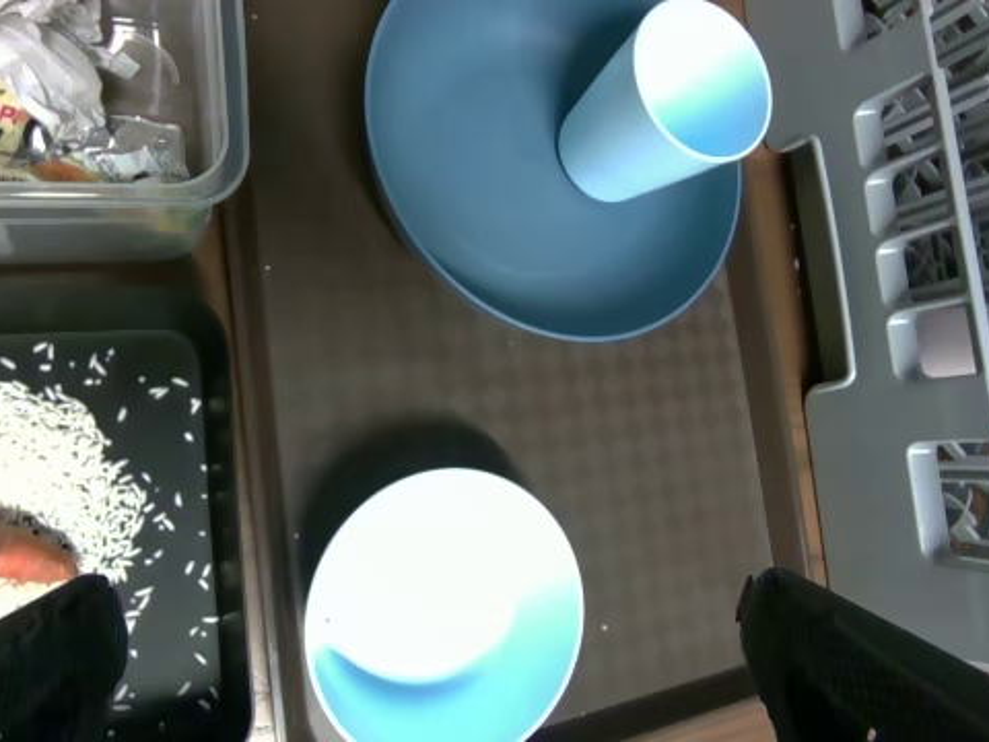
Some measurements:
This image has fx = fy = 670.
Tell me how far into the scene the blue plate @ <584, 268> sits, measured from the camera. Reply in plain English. 359 mm from the camera.
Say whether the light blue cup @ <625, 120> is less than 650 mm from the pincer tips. Yep
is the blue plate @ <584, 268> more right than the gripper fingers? Yep
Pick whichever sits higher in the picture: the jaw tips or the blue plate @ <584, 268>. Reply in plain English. In the picture, the blue plate @ <584, 268> appears higher than the jaw tips.
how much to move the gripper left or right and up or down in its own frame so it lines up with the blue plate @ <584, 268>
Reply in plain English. Go 84 mm to the right and 36 mm down.
